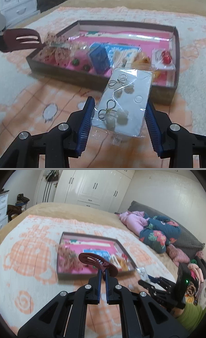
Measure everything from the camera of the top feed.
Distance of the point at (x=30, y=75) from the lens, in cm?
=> 28.1 centimetres
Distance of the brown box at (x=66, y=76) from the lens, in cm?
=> 23.4 centimetres
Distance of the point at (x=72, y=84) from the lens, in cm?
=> 24.4 centimetres
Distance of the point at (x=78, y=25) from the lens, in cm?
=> 41.2 centimetres
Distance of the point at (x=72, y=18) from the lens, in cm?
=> 55.2 centimetres
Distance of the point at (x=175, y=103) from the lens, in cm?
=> 18.1 centimetres
